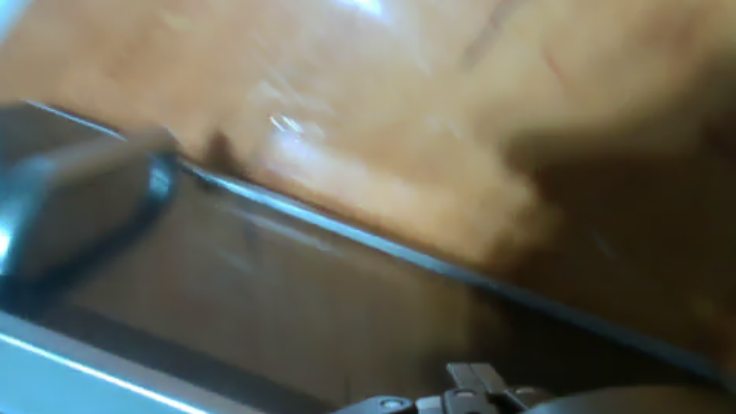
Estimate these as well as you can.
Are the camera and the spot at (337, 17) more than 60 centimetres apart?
Nope.

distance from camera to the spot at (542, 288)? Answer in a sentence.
The camera is 45.3 centimetres from the spot at (542, 288).

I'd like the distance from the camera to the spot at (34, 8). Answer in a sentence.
The camera is 43.4 centimetres from the spot at (34, 8).

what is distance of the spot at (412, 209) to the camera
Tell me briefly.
44.8 centimetres or so.

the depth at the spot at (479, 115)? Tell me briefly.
43.1 centimetres or so.

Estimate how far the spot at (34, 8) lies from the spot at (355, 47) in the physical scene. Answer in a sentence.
The distance is about 20.2 centimetres.

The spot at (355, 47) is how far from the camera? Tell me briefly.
Depth: 42.6 centimetres.

